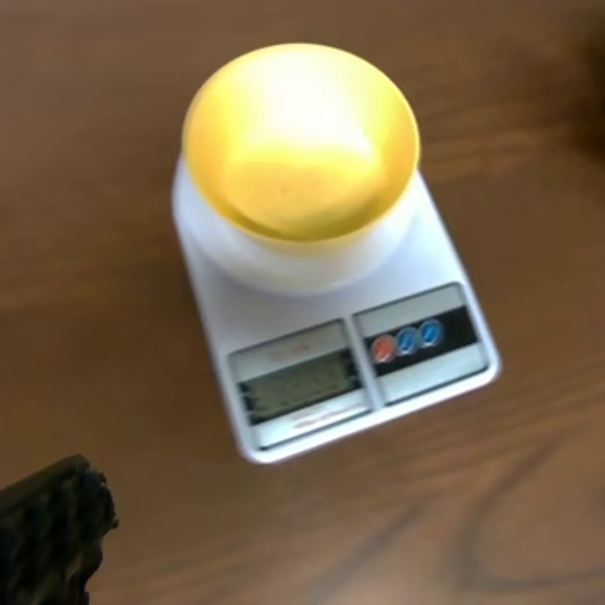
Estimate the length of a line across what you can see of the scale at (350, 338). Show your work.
True size ≈ 15.4 cm
Edges: (202, 320), (449, 238)
Apparent size = √((449 − 202)² + (320 − 238)²) = 260 px
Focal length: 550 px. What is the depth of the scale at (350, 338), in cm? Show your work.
Depth = focal length × true size / apparent size = 550 × 15.4 / 260 = 32.6 cm
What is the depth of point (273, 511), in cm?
29.6
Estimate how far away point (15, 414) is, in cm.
30.1
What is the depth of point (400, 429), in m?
0.317
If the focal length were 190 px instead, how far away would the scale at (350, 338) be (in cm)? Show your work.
Depth = focal length × true size / apparent size = 190 × 15.4 / 260 = 11.3 cm
